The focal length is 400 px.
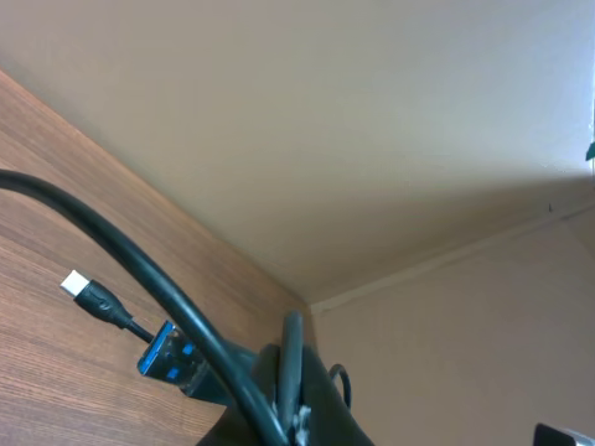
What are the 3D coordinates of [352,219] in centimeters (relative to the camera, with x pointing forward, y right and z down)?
(86.9, 11.8, -0.7)

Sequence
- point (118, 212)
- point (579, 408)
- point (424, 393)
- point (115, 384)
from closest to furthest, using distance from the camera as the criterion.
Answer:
point (115, 384)
point (118, 212)
point (579, 408)
point (424, 393)

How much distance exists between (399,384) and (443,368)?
10.3 centimetres

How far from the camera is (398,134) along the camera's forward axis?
70.9cm

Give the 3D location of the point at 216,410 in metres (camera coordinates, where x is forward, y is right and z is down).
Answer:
(0.608, -0.124, 0.287)

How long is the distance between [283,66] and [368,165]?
260 millimetres

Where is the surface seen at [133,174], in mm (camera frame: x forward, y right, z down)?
(672, -277, -83)

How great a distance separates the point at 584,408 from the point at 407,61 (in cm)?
67.6

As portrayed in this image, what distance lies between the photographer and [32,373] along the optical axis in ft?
1.303

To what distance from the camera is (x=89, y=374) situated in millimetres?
450

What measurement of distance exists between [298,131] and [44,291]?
435 mm

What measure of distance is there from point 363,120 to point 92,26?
0.419 metres

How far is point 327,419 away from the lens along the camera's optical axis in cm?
6.1

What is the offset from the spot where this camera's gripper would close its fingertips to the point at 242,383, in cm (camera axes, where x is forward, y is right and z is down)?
(-3.2, -0.6, -0.9)

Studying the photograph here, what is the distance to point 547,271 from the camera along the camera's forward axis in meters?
0.850

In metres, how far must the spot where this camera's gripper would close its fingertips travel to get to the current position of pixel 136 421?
0.476

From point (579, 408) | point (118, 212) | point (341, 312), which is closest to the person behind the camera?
point (118, 212)

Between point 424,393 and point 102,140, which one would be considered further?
point 424,393

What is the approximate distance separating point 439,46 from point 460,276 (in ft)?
1.815

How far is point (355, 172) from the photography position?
0.765m

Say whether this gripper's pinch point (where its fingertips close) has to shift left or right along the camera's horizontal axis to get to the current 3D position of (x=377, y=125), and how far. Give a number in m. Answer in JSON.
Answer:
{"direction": "right", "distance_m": 0.139}

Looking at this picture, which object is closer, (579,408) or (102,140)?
(102,140)

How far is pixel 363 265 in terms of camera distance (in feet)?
3.297

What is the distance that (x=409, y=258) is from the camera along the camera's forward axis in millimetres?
1008

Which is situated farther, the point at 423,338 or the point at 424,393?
the point at 423,338

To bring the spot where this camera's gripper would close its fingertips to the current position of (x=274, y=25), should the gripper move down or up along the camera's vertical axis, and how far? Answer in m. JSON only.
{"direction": "up", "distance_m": 0.300}

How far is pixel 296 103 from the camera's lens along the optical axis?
635 mm
